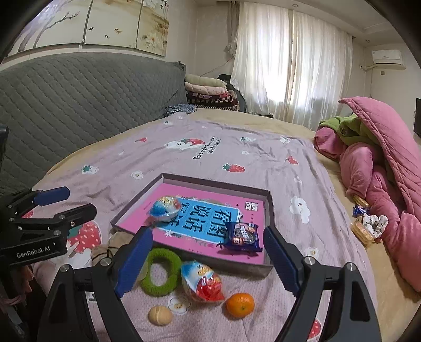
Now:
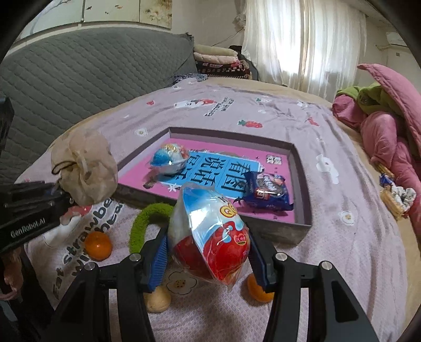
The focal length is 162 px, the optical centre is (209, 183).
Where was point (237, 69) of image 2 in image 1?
[225, 100]
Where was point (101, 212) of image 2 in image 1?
hidden
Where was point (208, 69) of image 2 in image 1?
[197, 99]
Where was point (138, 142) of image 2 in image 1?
[135, 185]
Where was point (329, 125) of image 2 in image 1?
[308, 162]
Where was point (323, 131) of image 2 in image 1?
[301, 170]
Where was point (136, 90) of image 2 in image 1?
[129, 121]
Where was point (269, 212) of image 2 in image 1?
[243, 253]
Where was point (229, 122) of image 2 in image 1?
[215, 167]
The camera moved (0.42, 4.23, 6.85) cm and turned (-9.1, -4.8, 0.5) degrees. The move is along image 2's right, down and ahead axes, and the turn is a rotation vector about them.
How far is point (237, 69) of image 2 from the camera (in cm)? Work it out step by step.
Same point in image 1: (225, 100)
Lens distortion: too large to triangulate
Depth by eye ≈ 152.3 cm
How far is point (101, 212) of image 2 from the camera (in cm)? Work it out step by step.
Same point in image 1: hidden, so can't triangulate
Depth by eye ≈ 21.0 cm
